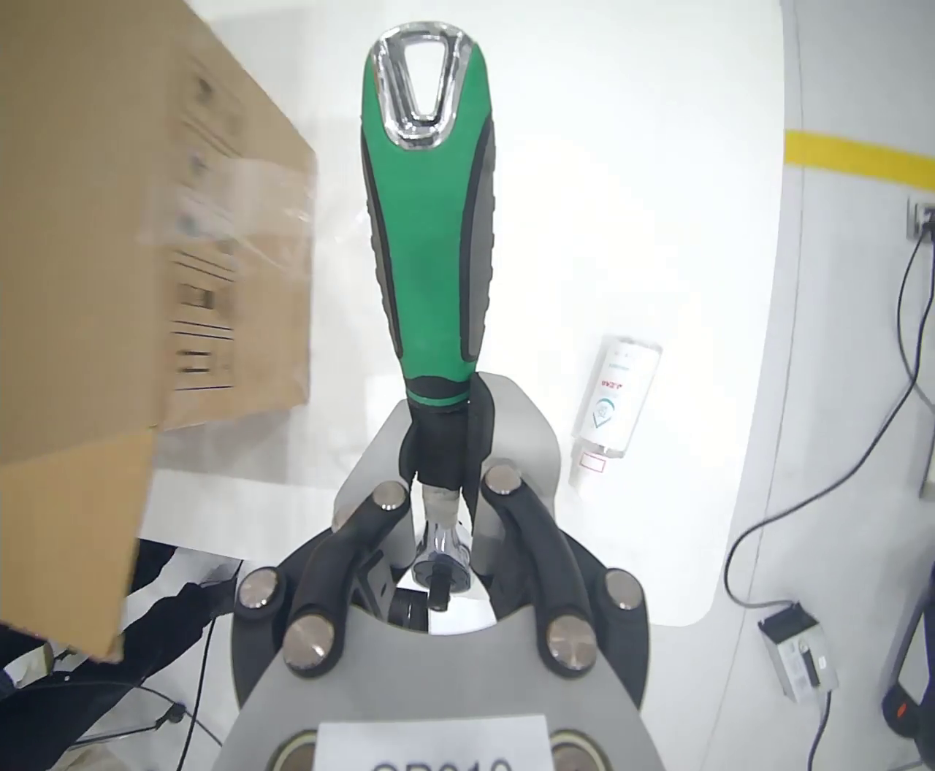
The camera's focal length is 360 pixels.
[request] If a scanner swept across the photo starting from its right edge, which would it reach first, the green handle or the small white bottle located at (618,392)?
[reply] the small white bottle
[request] Suppose both were swapped for identical balls at the same spots. Which ball would appear larger, the small white bottle located at (618,392) or the green handle?
[reply] the green handle
[request] Would a robot be mistaken if it reported that the small white bottle located at (618,392) appears right of the green handle in the camera image?
[reply] no
[request] Stitching this image onto the right end of a panorama, would the box located at (157,185) sit nearer the stitch line than the far edge?
[reply] yes
[request] A curtain is lowered over the photo from its top edge. Which of the green handle or the small white bottle located at (618,392) gets covered first?
[reply] the green handle
[request] If the gripper traveled in a straight line from the camera to each object, which trip would be longer, the small white bottle located at (618,392) or the green handle?
[reply] the small white bottle
